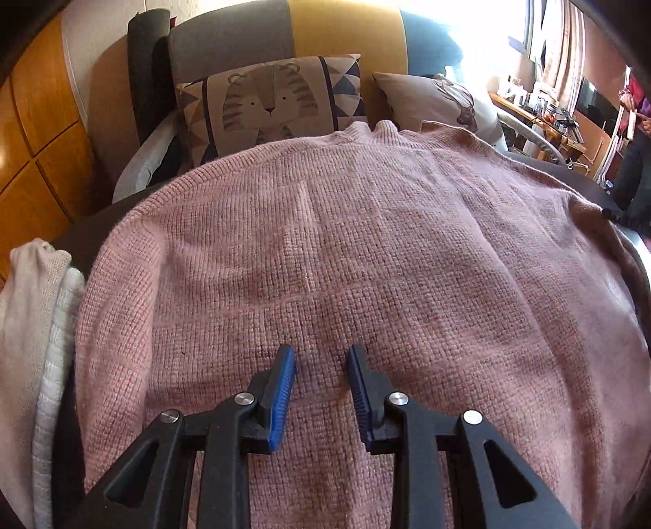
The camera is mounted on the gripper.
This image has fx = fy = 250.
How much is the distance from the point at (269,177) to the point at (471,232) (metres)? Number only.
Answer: 0.171
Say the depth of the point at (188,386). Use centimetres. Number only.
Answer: 10.8
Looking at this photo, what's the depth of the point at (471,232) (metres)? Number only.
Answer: 0.161
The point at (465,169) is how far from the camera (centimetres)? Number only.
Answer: 21.6
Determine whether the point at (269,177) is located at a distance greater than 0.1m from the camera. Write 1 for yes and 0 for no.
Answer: 1
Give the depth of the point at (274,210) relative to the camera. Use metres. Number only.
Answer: 0.180
